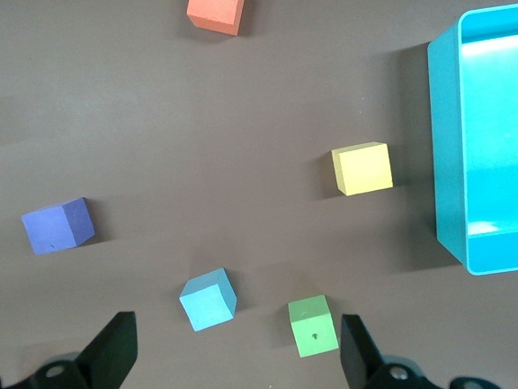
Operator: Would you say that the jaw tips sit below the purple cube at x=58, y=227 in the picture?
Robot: yes
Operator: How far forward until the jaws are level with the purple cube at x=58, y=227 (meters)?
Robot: ~0.320 meters
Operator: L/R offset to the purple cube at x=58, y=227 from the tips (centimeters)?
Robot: left 27.4 centimeters
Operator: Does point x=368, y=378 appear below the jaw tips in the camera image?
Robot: yes
